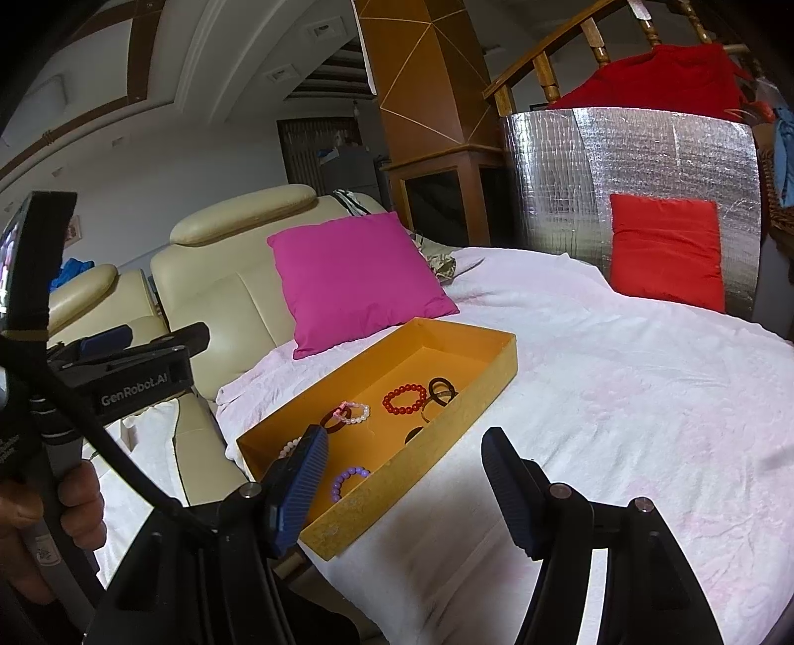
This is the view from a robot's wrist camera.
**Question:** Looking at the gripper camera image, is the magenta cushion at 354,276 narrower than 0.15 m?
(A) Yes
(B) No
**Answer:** B

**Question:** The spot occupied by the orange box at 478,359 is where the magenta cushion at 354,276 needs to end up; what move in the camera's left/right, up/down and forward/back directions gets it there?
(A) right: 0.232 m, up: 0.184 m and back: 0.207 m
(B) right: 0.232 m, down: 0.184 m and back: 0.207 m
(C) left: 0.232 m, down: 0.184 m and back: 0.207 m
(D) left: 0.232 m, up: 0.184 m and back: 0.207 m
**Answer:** B

